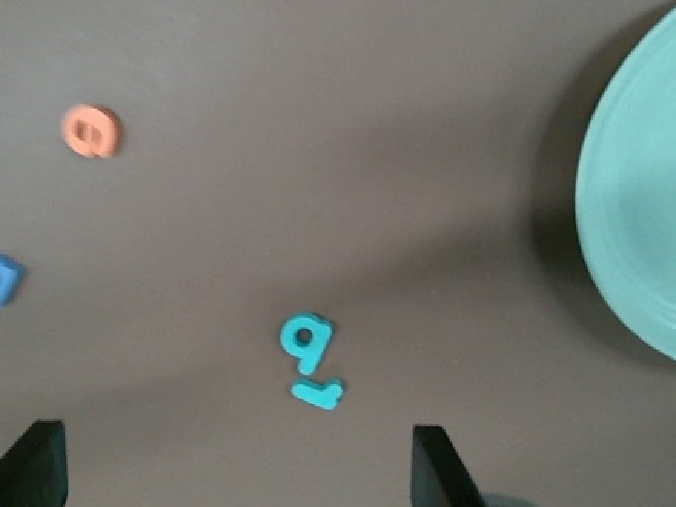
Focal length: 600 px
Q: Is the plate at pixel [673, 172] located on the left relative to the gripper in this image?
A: No
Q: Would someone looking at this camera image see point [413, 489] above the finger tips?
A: No
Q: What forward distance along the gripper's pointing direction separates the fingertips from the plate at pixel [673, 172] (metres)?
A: 0.131
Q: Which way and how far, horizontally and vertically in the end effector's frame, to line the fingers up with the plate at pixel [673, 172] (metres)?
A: right: 0.202; up: 0.069
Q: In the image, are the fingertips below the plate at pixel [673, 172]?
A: Yes
